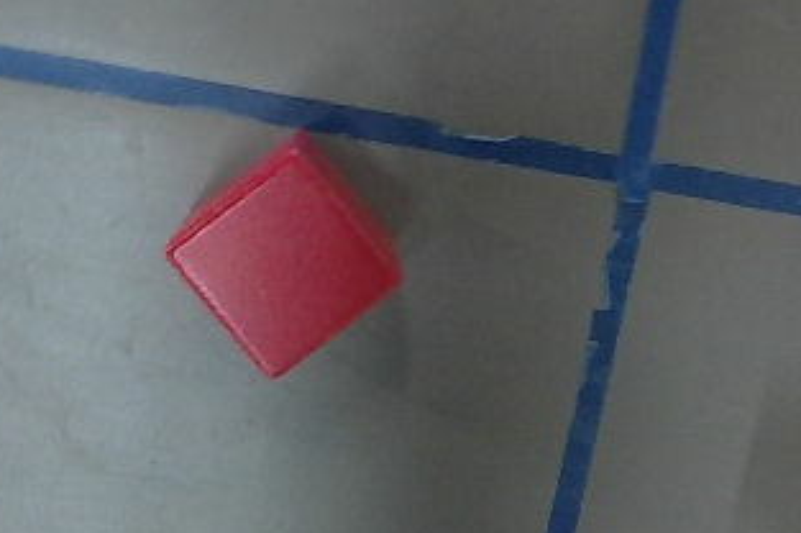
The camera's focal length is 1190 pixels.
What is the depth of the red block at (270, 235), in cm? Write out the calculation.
Real size: about 5.1 cm
Endpoints: (230, 185), (343, 327)
Apparent size = sqrt((343 - 230)^2 + (327 - 185)^2) = 181 px
Distance from the camera = focal length * real size / apparent size = 1190 * 5.1 / 181 = 33.5 cm
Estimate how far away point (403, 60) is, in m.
0.37
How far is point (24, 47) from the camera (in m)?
0.36
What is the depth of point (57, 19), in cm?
36.3
